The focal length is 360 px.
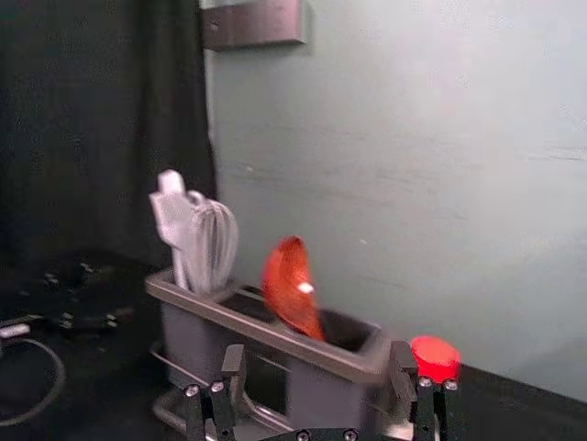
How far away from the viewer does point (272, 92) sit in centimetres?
86.0

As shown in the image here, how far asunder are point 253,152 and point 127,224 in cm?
36.7

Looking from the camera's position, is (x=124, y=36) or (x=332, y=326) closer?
(x=332, y=326)

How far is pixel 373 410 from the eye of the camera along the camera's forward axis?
10.79 inches

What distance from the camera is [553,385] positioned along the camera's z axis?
731 millimetres

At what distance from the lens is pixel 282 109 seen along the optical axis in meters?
0.861

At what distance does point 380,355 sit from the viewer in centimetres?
25.1

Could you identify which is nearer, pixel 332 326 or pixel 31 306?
pixel 332 326

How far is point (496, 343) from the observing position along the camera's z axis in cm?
76.3

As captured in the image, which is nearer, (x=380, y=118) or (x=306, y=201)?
(x=380, y=118)

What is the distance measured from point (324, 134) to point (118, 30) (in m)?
0.501

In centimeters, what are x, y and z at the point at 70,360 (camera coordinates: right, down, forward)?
(-29.4, 18.4, 47.2)

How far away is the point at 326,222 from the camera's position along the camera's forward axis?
0.881 meters

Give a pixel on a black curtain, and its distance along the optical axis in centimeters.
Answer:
(166, 120), 89.3 centimeters

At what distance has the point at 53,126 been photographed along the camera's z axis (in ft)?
2.403

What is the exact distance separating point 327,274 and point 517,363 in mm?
449

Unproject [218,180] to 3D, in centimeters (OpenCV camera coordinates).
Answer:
(-20.6, -11.4, 100.6)

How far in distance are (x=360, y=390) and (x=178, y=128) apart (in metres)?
0.821
